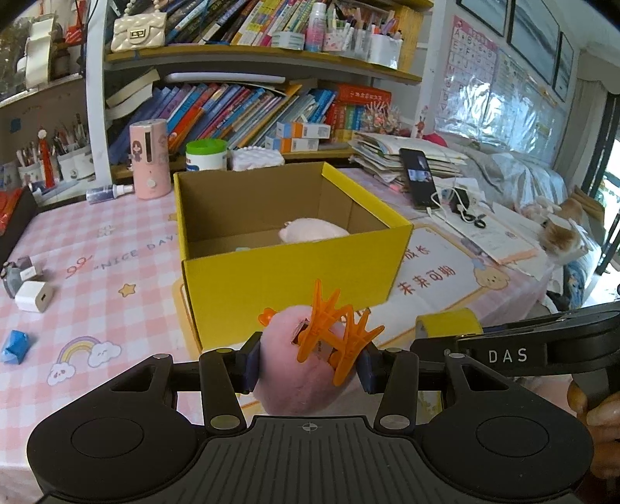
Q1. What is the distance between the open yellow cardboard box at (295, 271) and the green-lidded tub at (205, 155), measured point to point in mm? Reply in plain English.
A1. Straight-line distance, the open yellow cardboard box at (295, 271) to the green-lidded tub at (205, 155): 411mm.

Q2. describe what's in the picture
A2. A gripper holds a pinkish round object with orange prongs in front of an open yellow box on a cluttered desk, with shelves of books behind.

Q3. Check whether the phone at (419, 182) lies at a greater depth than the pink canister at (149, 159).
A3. Yes

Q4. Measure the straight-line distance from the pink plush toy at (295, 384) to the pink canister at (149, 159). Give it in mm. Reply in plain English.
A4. The distance of the pink plush toy at (295, 384) from the pink canister at (149, 159) is about 555mm.

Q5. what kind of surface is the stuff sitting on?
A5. Desk with a pink checkered cover

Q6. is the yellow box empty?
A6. No, there's a pale pinkish object in it.

